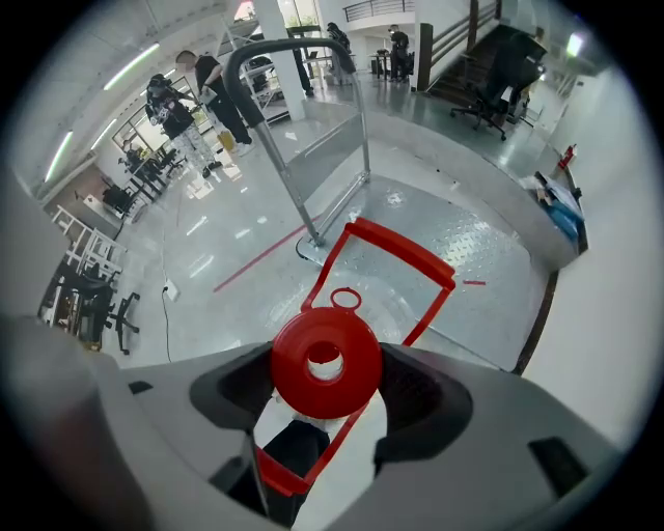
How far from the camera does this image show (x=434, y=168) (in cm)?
102.4

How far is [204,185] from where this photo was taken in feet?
5.02

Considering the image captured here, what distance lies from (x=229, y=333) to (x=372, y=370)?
0.92 meters

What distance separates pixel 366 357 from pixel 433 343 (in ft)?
2.24

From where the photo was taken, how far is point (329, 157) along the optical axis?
1.493 feet

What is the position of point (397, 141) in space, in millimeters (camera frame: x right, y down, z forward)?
(633, -1181, 1157)

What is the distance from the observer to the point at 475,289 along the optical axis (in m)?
0.48

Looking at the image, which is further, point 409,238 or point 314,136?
point 314,136

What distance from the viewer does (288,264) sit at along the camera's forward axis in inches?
33.25

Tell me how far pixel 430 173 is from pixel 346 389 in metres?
1.46

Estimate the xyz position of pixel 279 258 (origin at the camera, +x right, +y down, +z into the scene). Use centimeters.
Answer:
(-28.6, -5.5, 87.0)

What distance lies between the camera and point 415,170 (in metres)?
1.03

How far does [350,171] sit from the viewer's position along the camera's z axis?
1097 millimetres

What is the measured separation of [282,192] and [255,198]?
245 millimetres

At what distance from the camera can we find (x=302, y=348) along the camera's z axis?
7.5 cm

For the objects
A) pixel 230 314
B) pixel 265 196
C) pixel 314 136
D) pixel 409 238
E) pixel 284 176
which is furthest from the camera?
pixel 314 136

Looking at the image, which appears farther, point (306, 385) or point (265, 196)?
point (265, 196)
